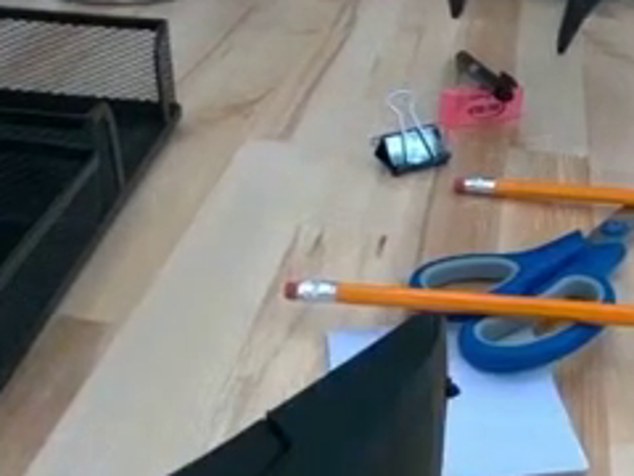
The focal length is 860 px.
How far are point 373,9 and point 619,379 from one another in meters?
0.389

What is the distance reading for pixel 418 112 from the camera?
0.486m

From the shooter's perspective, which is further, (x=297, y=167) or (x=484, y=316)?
(x=297, y=167)

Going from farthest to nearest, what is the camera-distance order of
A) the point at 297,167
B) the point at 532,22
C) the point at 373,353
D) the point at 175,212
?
the point at 532,22
the point at 297,167
the point at 175,212
the point at 373,353

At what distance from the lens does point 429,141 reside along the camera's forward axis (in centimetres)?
43.2

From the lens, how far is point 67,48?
45.2cm

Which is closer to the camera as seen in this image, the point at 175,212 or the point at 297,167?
the point at 175,212

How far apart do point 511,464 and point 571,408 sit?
1.45 inches

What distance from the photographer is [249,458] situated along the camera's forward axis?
7.2 cm

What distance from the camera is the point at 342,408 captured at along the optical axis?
79 millimetres

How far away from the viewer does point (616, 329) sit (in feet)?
1.080

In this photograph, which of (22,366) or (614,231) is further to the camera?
(614,231)

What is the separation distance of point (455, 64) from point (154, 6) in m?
0.206

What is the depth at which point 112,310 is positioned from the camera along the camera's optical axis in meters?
0.341

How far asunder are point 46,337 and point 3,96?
18.5cm

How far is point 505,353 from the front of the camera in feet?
0.969

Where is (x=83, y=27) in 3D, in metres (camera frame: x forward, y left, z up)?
(0.443, 0.108, 0.101)

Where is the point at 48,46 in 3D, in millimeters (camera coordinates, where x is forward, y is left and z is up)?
(454, 126, 94)

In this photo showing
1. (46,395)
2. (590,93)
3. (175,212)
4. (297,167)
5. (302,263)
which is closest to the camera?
(46,395)

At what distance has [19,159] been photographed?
36.5cm

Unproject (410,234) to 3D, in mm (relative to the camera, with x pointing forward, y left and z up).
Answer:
(384, -42, 2)

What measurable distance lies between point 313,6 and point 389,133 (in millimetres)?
193

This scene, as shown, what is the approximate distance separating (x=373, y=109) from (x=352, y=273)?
153 millimetres
